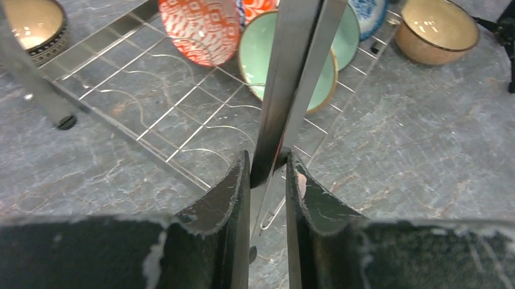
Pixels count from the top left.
Q: Looking at this image, is the tan bowl at (441, 36) placed to the right or the left of the red-patterned bowl at (197, 4)?
1) right 2) left
A: 1
Q: in the frame, does the pale green bowl at (255, 41) sit left or right of the tan bowl at (441, 36)?
1) left 2) right
A: 1
Q: Is the tan bowl at (441, 36) wider than what fits between fingers that open to 5.5 cm?
1) Yes 2) No
A: 1
